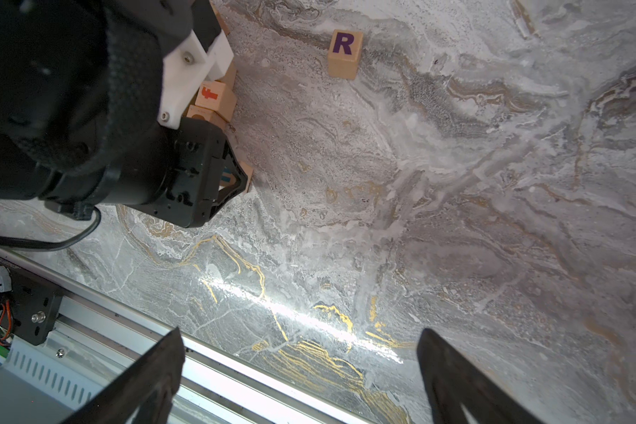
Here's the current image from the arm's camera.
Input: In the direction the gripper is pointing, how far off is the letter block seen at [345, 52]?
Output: Around 8 inches.
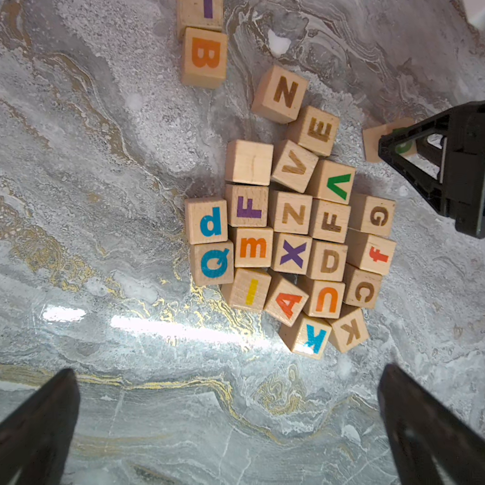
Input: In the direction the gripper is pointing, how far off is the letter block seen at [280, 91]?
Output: Around 7 inches.
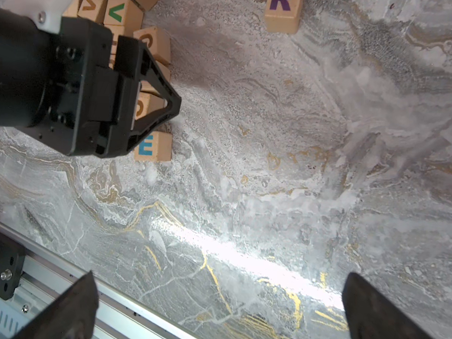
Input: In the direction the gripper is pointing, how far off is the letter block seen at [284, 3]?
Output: Around 8 inches.
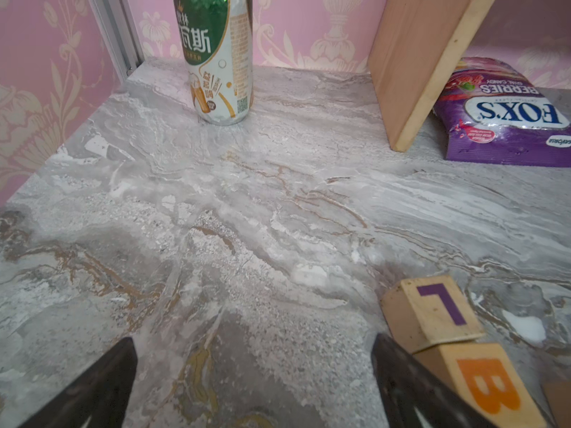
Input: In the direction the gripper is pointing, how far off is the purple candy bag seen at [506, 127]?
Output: Around 7 inches.
